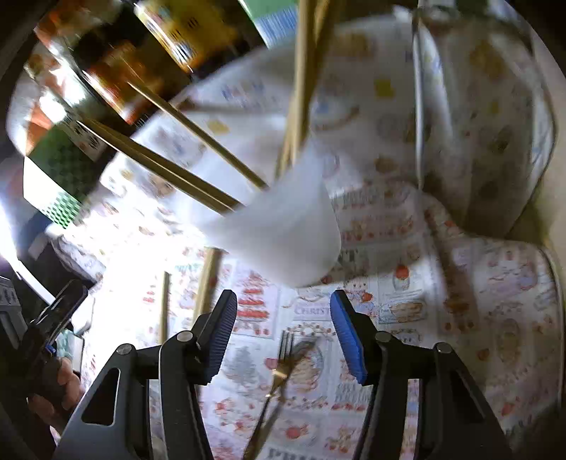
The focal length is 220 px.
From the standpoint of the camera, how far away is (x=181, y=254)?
0.271 meters

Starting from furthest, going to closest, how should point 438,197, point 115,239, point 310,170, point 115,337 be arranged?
point 115,239
point 115,337
point 438,197
point 310,170

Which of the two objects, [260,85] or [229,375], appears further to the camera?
[229,375]

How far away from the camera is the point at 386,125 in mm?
141

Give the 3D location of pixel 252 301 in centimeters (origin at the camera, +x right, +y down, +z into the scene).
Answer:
(-2.7, 5.6, 18.6)

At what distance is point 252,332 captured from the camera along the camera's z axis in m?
0.169

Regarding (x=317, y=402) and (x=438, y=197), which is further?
(x=438, y=197)

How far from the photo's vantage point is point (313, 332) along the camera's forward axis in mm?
149

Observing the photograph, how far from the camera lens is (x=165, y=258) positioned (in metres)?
0.286

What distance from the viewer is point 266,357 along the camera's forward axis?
0.151m

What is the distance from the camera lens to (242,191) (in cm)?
17.0

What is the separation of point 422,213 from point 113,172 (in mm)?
326

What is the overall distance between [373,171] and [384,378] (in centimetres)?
17.7

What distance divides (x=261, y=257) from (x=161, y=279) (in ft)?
0.704

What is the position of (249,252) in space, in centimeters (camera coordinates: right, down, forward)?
(-1.9, 0.8, 12.1)

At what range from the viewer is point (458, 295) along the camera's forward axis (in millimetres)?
116

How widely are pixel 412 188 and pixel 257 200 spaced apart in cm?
15.2

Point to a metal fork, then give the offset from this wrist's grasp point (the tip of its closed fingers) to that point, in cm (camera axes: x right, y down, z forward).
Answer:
[283, 372], offset (-0.1, 6.3, 1.0)
